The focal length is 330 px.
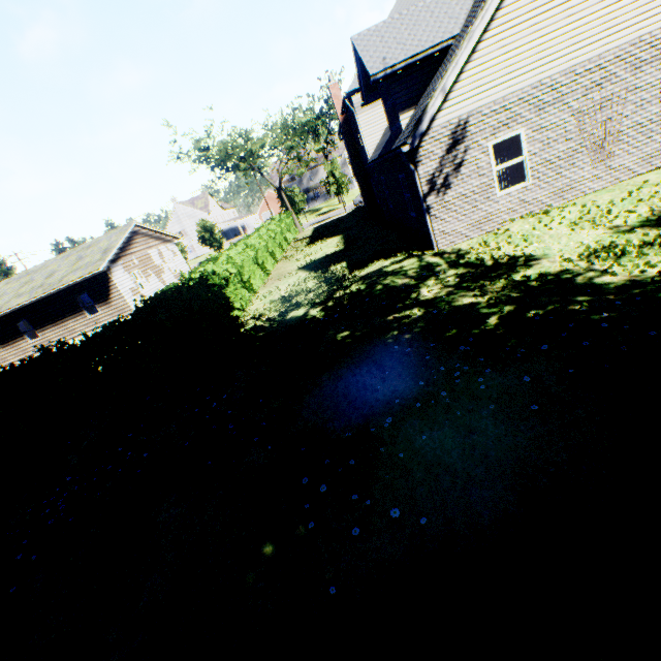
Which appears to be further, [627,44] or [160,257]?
[160,257]

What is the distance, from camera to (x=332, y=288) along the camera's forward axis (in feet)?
39.3

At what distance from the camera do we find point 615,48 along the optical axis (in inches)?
347

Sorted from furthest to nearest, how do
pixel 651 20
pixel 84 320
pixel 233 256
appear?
1. pixel 84 320
2. pixel 233 256
3. pixel 651 20

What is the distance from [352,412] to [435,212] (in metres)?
7.77

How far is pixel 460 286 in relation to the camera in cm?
815

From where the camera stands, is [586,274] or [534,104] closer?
[586,274]

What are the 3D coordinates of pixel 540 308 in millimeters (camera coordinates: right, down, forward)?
(3833, -405, 6027)

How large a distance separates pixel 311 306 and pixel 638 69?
11149 millimetres

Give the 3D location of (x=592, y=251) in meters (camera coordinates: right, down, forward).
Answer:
(5.68, -1.71, 7.16)

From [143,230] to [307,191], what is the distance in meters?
49.5

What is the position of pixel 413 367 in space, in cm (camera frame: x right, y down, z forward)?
(149, 66, 593)

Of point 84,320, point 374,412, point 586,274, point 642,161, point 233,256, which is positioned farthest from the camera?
point 84,320

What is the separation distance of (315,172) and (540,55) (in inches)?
2603

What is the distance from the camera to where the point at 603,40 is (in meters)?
8.75

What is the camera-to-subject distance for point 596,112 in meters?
9.39

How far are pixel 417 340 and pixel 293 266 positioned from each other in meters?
14.0

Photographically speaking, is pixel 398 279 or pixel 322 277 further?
pixel 322 277

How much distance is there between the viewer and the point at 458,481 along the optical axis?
145 inches

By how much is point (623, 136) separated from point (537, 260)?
5.76m

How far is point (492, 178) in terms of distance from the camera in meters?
10.1

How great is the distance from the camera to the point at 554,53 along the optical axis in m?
8.85

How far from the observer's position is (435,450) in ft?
13.6
